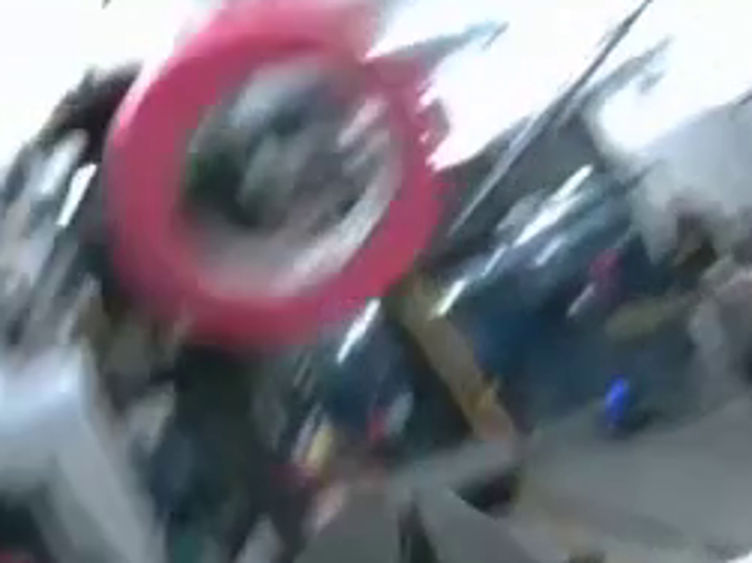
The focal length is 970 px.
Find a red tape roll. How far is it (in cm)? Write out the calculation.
Pixel: (280, 28)
Opposite edges: (140, 296), (399, 64)
Span in pixels = √((399 − 140)² + (296 − 64)²) = 348 px
True span ≈ 12.6 cm
Distance from the camera = focal length × true span / span in pixels = 970 × 12.6 / 348 = 35.1 cm
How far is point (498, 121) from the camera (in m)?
5.12
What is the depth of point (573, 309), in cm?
536.8
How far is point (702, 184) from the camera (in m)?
5.13
